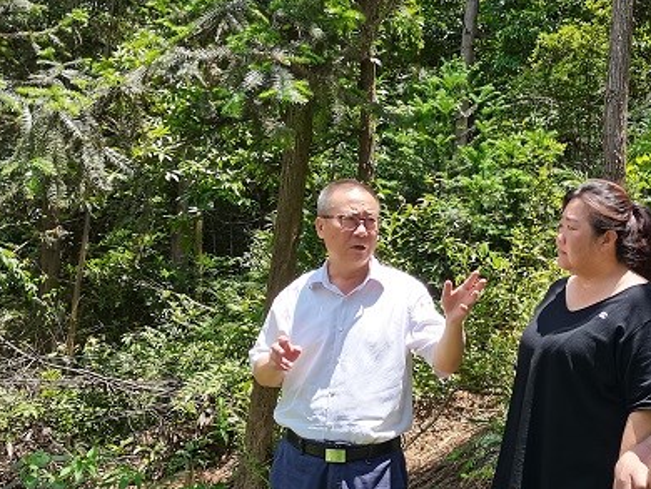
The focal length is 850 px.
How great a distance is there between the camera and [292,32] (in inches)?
212

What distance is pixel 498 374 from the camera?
237 inches

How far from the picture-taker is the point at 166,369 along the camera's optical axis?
8318 millimetres

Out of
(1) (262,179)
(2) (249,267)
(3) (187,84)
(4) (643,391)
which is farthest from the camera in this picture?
(2) (249,267)

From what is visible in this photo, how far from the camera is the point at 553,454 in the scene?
2753 mm

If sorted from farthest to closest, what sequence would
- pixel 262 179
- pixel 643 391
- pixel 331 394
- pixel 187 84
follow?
1. pixel 262 179
2. pixel 187 84
3. pixel 331 394
4. pixel 643 391

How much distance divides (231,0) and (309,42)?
0.56 metres

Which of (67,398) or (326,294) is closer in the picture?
(326,294)

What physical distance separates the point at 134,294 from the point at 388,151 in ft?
15.1

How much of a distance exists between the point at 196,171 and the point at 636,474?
25.3 ft

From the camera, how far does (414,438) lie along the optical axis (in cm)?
625

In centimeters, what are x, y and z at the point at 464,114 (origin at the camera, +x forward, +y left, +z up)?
(928, -153, 141)

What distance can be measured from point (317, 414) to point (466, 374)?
11.3 ft

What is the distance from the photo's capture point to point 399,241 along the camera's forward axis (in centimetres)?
749

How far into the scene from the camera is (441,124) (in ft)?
28.2

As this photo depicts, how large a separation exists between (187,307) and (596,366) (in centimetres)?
742

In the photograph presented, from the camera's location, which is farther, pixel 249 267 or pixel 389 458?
pixel 249 267

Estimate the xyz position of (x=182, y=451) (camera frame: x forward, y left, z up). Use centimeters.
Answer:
(726, 120, -176)

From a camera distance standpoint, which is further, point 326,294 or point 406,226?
point 406,226

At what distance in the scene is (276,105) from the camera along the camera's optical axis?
212 inches

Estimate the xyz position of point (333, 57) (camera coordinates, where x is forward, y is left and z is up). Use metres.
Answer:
(5.39, -0.05, 1.16)

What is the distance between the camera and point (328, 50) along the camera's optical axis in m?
5.35

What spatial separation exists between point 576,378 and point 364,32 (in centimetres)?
364
